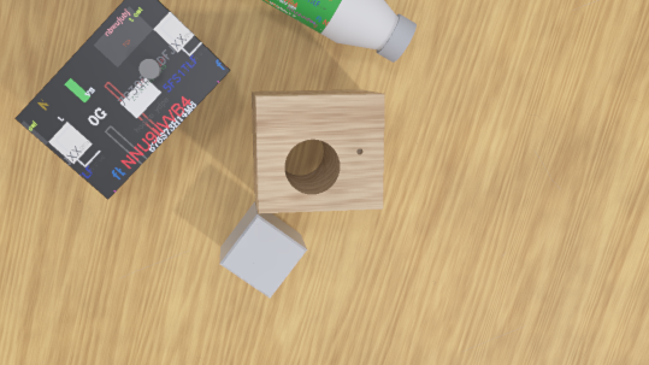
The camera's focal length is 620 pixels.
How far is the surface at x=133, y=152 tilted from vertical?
Approx. 90°.
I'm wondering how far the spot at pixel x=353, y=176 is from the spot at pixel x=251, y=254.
Approx. 9.1 cm.
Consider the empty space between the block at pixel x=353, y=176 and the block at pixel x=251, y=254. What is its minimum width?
Approx. 0.7 cm.
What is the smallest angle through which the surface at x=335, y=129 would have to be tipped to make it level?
Approx. 0°.
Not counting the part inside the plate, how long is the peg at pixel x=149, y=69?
Approx. 1.0 cm.
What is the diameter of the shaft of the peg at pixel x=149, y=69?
Approx. 1.2 cm.
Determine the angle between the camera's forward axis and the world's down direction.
Approx. 14°.
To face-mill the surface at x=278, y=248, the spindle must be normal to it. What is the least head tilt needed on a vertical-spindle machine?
Approx. 0°.
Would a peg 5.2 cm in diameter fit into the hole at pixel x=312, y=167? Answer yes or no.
No.
